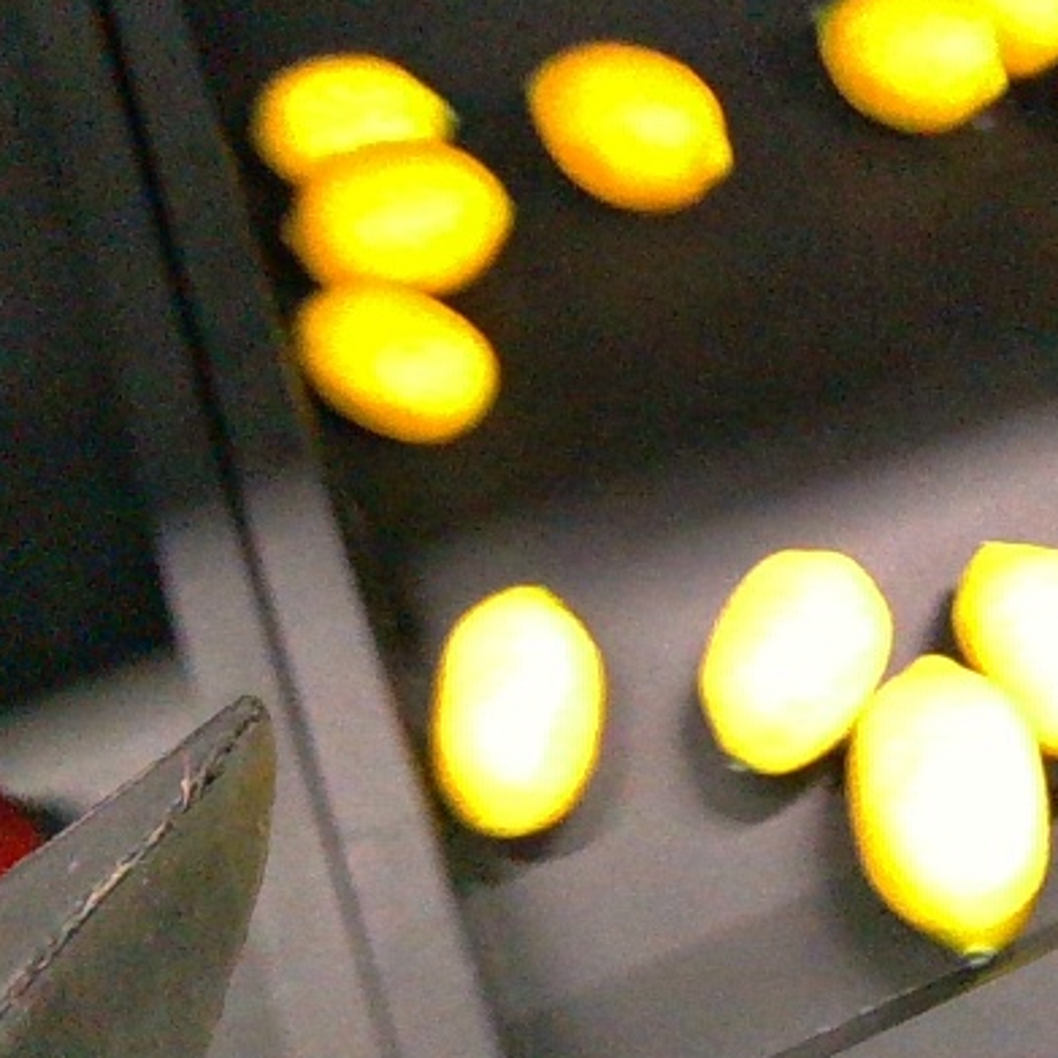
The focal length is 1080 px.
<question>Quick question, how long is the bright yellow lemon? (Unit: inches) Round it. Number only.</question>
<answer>3</answer>
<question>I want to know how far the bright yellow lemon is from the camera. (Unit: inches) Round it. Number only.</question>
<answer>12</answer>
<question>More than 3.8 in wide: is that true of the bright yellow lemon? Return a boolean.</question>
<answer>false</answer>
